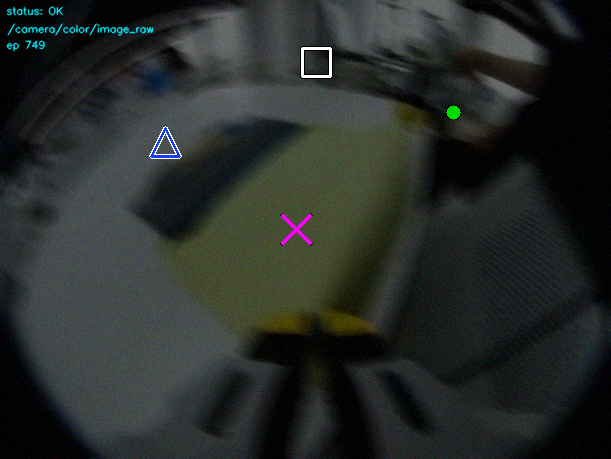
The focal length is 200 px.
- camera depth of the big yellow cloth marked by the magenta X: 8 in
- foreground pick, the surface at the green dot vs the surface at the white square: the surface at the green dot
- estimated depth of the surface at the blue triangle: 16 in
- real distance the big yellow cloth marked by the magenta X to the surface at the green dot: 63 in
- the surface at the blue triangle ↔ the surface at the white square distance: 180 in
